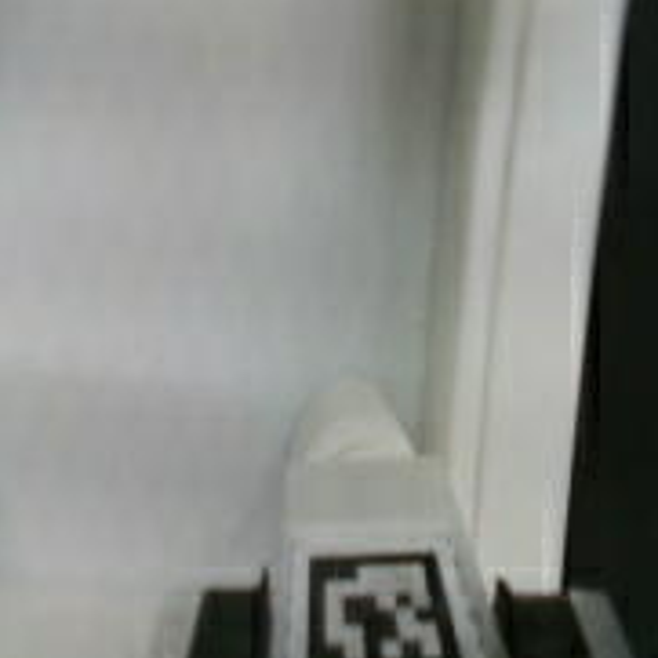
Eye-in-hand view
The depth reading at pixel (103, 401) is 145 mm.
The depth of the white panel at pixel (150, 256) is 142 mm.
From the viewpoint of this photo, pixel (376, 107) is 143 mm away.
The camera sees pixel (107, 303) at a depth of 143 mm.
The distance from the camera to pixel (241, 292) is 145 mm.
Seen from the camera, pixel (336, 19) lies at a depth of 141 mm.
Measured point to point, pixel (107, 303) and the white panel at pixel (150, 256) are 12 mm apart.
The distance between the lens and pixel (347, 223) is 146 mm.
